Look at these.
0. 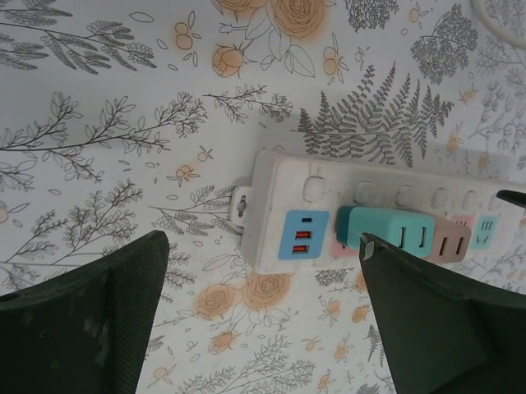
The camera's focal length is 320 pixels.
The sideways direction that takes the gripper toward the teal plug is right.
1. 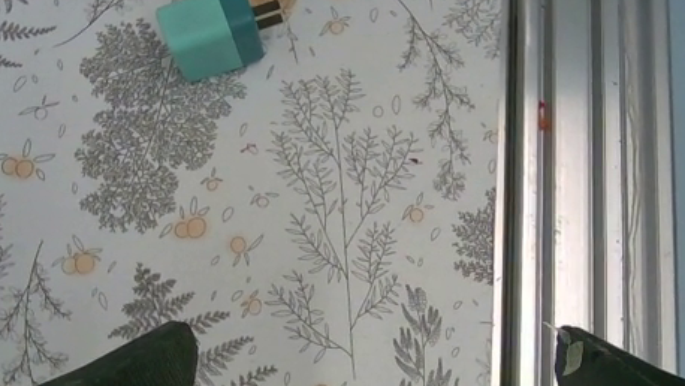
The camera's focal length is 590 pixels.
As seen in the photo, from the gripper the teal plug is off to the left.
